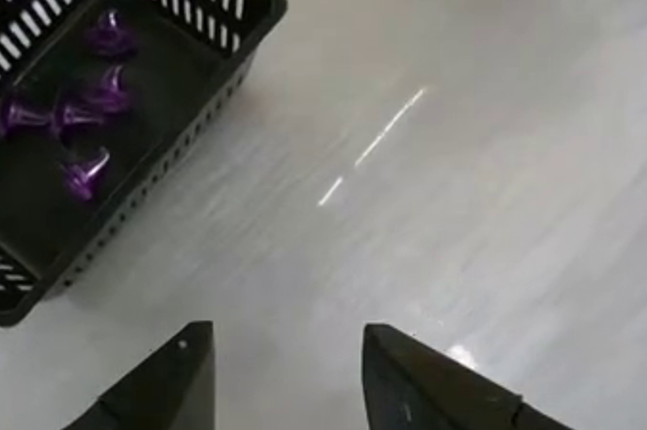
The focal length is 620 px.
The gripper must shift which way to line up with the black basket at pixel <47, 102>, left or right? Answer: left
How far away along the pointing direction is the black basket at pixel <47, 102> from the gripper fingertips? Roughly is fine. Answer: 19 cm
